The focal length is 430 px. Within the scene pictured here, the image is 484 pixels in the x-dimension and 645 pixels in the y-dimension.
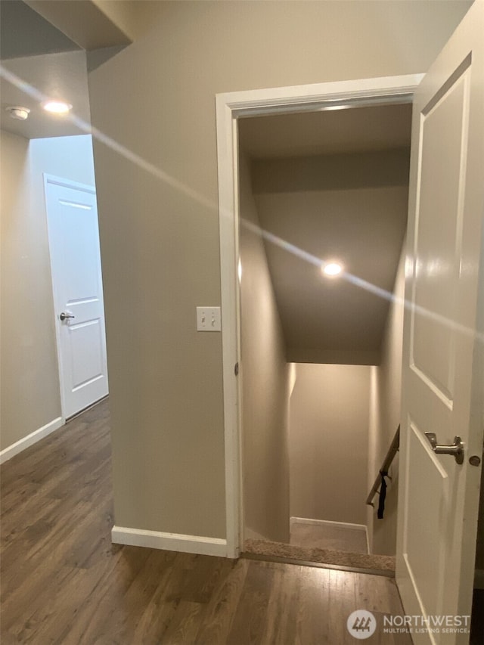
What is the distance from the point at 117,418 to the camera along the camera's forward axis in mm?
2119

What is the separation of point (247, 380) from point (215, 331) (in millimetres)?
968

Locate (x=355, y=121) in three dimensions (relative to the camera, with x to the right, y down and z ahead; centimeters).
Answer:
(59, -104, 225)

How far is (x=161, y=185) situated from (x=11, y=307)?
6.12ft

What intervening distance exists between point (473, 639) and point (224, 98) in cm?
228

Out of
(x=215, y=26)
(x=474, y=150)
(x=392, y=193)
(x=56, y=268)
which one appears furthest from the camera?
(x=56, y=268)

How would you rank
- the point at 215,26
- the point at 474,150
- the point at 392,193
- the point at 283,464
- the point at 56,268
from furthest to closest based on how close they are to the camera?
the point at 283,464
the point at 56,268
the point at 392,193
the point at 215,26
the point at 474,150

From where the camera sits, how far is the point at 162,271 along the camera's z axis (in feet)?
6.42

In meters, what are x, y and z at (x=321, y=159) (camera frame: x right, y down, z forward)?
(0.50, -1.04, 2.76)

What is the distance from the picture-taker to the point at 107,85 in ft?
6.18

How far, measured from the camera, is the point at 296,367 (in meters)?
5.36

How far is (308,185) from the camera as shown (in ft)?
9.34

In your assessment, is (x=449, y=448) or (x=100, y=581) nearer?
(x=449, y=448)

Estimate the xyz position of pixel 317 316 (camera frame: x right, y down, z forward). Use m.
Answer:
(0.67, -0.05, 3.90)

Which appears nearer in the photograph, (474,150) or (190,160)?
(474,150)

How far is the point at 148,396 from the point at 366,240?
190cm

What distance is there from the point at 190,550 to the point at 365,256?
2237 mm

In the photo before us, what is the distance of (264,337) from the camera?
3.34 metres

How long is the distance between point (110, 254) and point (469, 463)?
1.63m

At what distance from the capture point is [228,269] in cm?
187

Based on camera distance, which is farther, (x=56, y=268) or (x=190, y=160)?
(x=56, y=268)

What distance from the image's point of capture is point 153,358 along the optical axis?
203cm

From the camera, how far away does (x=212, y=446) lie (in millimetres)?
2021
